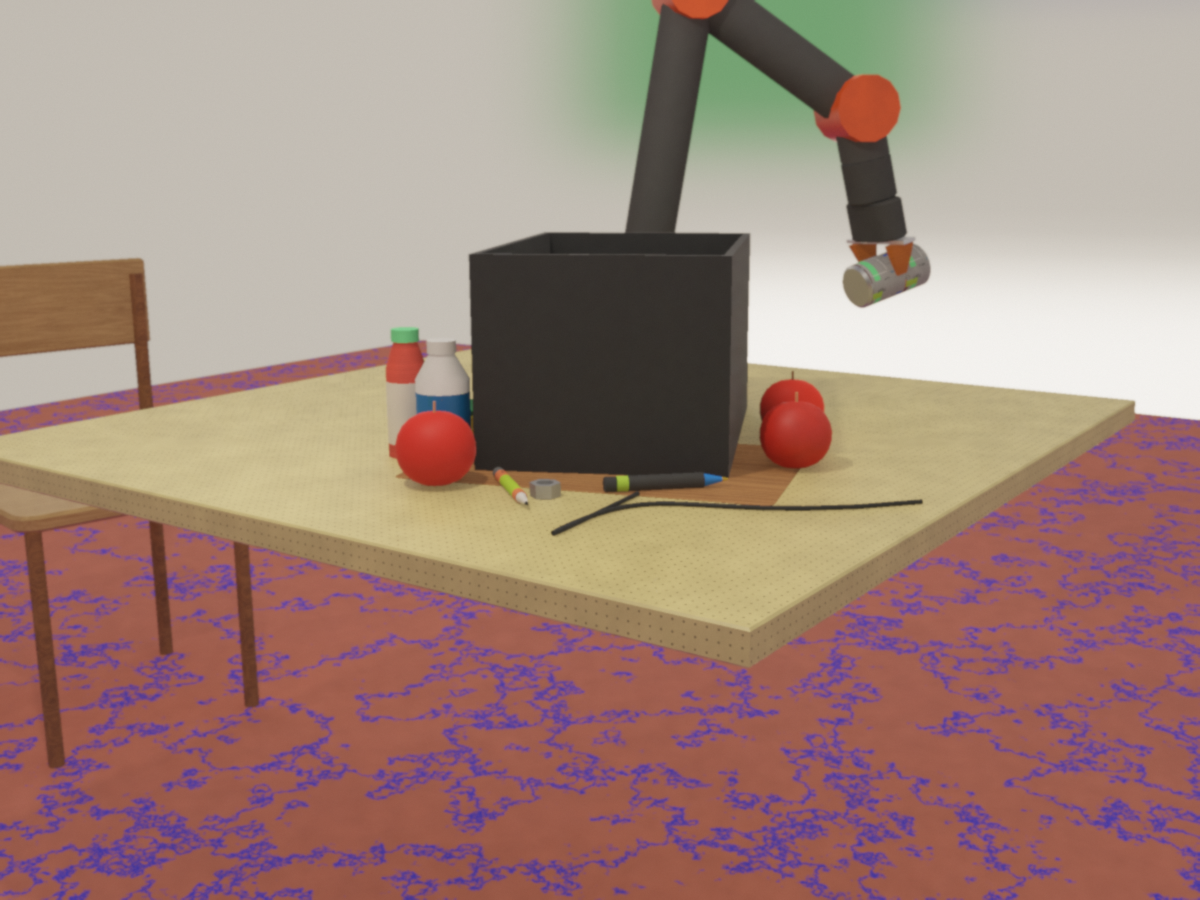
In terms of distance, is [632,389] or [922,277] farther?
[922,277]

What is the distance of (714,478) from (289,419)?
0.60 m

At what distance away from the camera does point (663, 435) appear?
1.31m

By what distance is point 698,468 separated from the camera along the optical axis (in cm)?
130.8

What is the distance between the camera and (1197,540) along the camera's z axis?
3.63 m

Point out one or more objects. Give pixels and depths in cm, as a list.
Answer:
- marker (659, 482): 125.4 cm

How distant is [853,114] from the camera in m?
1.83

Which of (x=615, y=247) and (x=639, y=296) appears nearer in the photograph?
(x=639, y=296)

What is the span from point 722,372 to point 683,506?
0.517ft

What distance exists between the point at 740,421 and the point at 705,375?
0.23m

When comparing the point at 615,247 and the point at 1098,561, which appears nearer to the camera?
the point at 615,247

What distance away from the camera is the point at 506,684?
266.8cm

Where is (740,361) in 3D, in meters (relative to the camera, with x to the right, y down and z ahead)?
(0.157, -0.099, 1.470)

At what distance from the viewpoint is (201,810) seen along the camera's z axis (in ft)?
7.09

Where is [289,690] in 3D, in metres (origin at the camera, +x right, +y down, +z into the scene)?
(-0.626, 0.485, 2.644)

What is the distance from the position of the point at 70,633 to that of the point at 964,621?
80.17 inches

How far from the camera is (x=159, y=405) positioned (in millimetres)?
5691

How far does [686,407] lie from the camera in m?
1.30
